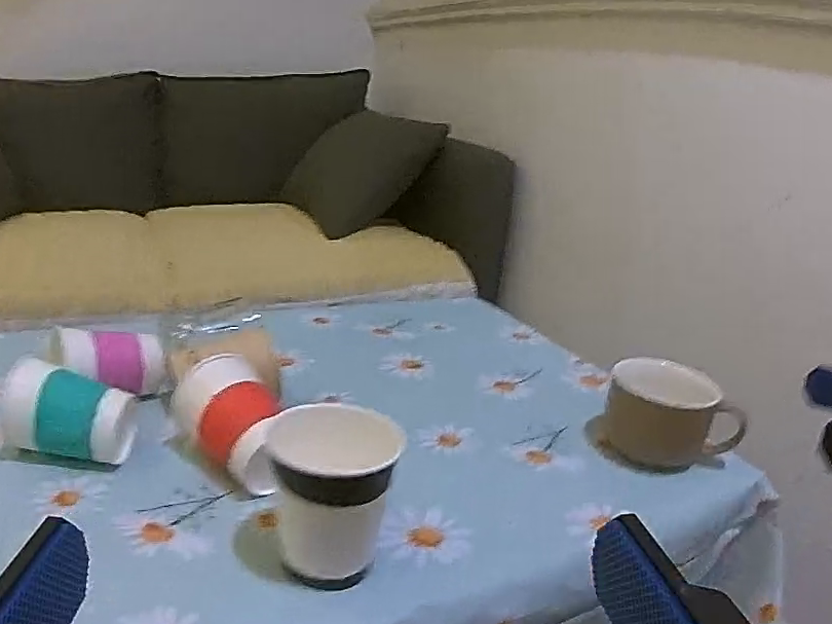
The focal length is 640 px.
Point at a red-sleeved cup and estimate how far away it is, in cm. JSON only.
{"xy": [224, 407], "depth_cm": 43.4}
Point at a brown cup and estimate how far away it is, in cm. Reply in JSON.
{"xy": [657, 417], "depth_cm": 46.0}
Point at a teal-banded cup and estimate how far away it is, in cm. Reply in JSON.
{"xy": [59, 412], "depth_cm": 42.1}
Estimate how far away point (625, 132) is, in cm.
94.2
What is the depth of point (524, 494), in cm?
45.0
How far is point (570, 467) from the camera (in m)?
0.491
